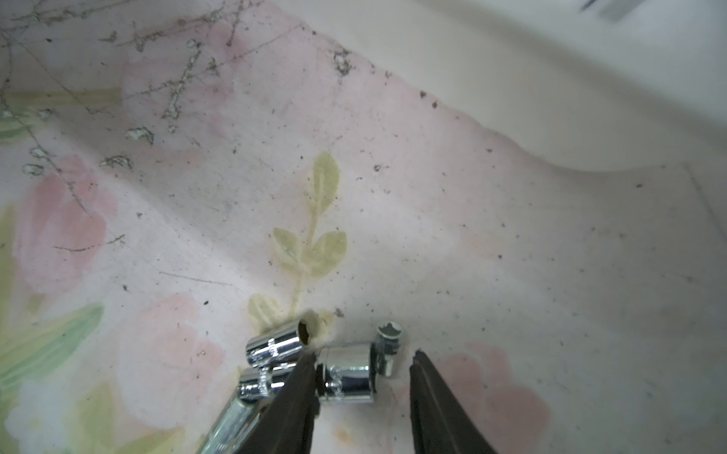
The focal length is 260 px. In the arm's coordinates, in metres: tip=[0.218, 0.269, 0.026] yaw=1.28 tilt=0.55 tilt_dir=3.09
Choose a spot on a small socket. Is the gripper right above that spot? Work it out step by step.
Small socket: pixel (388, 345)
Going straight down, the gripper lands at: (362, 366)
Offset right in the image: about 0.009 m
Offset up in the image: about 0.004 m
Image right, in the arm's axes = (cos(yaw), sin(yaw)) = (cos(1.28), sin(1.28)) = (0.287, 0.958)
Image up, in the arm's axes = (-sin(yaw), cos(yaw)) = (-0.958, 0.287)
Move = offset right * image right + offset up * image up = 0.009 * (0.287, 0.958) + 0.004 * (-0.958, 0.287) = (-0.001, 0.010) m
New position = tip + move = (0.218, 0.269) + (-0.001, 0.010) = (0.217, 0.279) m
Distance to move = sqrt((-0.001)^2 + 0.010^2) = 0.010 m
Lined up (within 0.02 m)? 0.010 < 0.02, so yes
